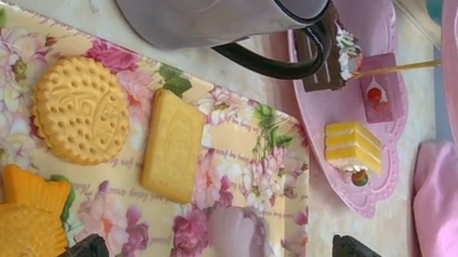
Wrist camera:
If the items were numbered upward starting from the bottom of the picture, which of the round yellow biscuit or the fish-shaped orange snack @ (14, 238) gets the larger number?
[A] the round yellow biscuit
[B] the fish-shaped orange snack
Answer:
A
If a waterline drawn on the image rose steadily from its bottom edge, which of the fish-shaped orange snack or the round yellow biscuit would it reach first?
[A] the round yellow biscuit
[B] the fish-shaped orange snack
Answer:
B
